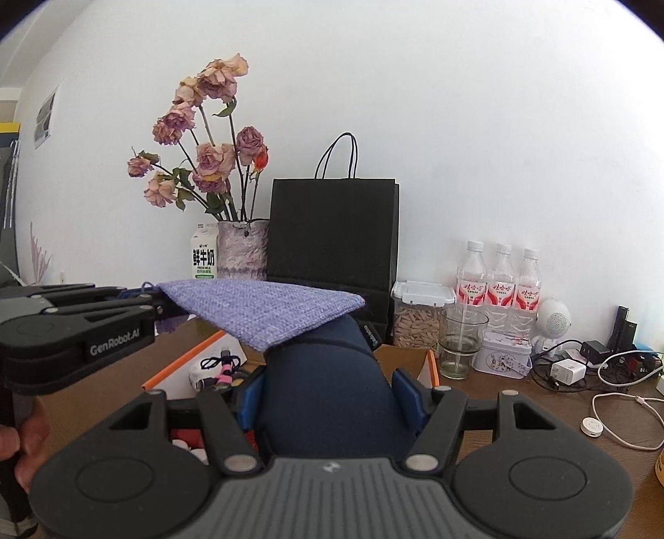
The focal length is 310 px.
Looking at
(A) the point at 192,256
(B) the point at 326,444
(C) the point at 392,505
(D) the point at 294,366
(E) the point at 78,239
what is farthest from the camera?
(E) the point at 78,239

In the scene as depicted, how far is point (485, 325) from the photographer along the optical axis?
467 millimetres

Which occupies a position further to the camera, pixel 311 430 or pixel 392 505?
pixel 311 430

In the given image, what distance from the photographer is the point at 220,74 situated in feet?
1.173

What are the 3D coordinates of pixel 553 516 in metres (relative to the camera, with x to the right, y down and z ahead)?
(0.038, 0.038, 0.033)

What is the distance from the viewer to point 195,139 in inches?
27.61

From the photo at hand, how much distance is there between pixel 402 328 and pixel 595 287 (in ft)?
1.568

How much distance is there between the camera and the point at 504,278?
547 mm

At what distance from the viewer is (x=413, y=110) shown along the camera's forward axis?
0.555 m

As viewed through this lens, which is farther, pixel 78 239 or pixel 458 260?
pixel 78 239

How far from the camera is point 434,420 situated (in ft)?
0.245

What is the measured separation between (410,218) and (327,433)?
1.943 ft

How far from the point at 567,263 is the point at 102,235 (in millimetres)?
1507

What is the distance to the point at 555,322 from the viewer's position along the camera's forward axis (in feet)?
1.664

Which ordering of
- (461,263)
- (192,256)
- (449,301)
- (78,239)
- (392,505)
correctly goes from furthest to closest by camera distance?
(78,239) → (192,256) → (461,263) → (449,301) → (392,505)

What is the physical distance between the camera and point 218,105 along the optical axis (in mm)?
675

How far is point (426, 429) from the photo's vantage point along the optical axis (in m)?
0.070

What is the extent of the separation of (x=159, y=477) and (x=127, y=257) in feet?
3.759

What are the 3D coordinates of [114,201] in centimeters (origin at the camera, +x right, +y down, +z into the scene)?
(-81.2, -36.5, 89.4)

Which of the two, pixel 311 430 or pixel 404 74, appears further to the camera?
pixel 404 74

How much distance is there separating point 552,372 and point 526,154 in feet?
1.466

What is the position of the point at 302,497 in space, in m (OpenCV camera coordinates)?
(-0.005, 0.035, 0.046)

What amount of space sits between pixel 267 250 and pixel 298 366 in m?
0.529
